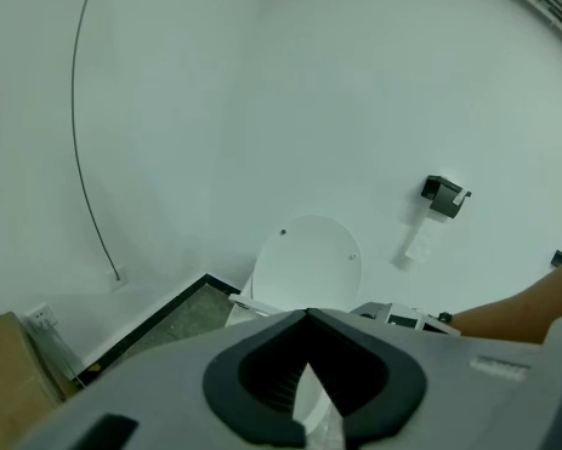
Tell which is farther away: the point at [426, 74] or the point at [214, 260]. Answer in a sentence.
Answer:
My answer is the point at [214, 260].
Is the camera closer to the point at [387, 102] than to the point at [239, 182]? Answer yes or no.
Answer:
yes
Based on this photo, what's the distance between the lid near [307, 266] and the point at [389, 191], in cm? Answer in a sentence.
Answer:
The distance is about 47.7 centimeters.
Find the depth of the point at [191, 167]. [cm] Answer in a sentence.
Answer:
It's 77.7 centimeters away.
Estimate depth: the point at [389, 191]. [cm] Tell me briefly.
Answer:
69.7 centimeters.
The point at [426, 74] is how far from the point at [239, 182], in cm? Tell me briefly.
Answer:
About 99.7 centimeters, straight-line.
